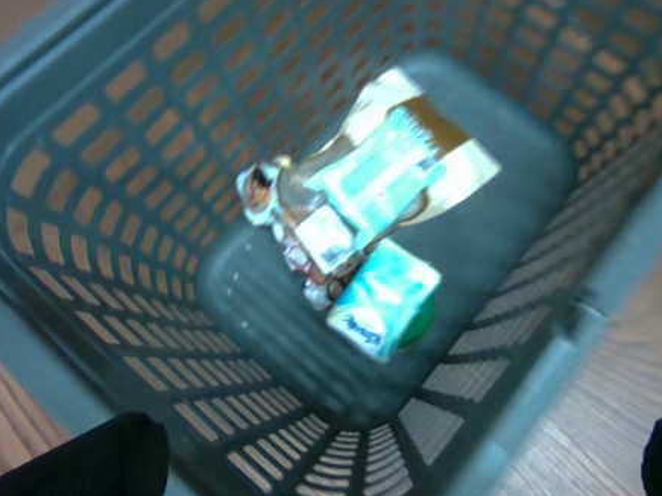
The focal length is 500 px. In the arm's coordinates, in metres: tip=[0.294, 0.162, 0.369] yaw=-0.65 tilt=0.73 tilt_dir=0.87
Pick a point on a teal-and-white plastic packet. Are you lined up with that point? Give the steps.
Teal-and-white plastic packet: at (395, 281)
Spot straight below the gripper: (376, 411)
Error right in the image ≈ 0.010 m
Error up in the image ≈ 0.091 m
Image right, in the arm's axes = (cos(yaw), sin(yaw)) = (cos(-0.65), sin(-0.65)) = (0.796, -0.605)
Image up, in the arm's axes = (-sin(yaw), cos(yaw)) = (0.605, 0.796)
Move = error right · image right + error up · image up = 0.010 · (0.796, -0.605) + 0.091 · (0.605, 0.796) = (0.063, 0.066) m
Goal = tip + move = (0.294, 0.162) + (0.063, 0.066) = (0.357, 0.228) m
Distance to move = √(0.063² + 0.066²) = 0.091 m
Lined up (within 0.02 m)? 0.091 ≥ 0.02, so no
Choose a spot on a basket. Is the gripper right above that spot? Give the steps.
Basket: at (105, 270)
Spot straight below the gripper: (376, 411)
Error right in the image ≈ -0.182 m
Error up in the image ≈ 0.089 m
Image right, in the arm's axes = (cos(yaw), sin(yaw)) = (cos(-0.65), sin(-0.65)) = (0.796, -0.605)
Image up, in the arm's axes = (-sin(yaw), cos(yaw)) = (0.605, 0.796)
Move = error right · image right + error up · image up = -0.182 · (0.796, -0.605) + 0.089 · (0.605, 0.796) = (-0.091, 0.181) m
Goal = tip + move = (0.294, 0.162) + (-0.091, 0.181) = (0.203, 0.343) m
Distance to move = √((-0.091)² + 0.181²) = 0.203 m
Lined up (within 0.02 m)? 0.203 ≥ 0.02, so no
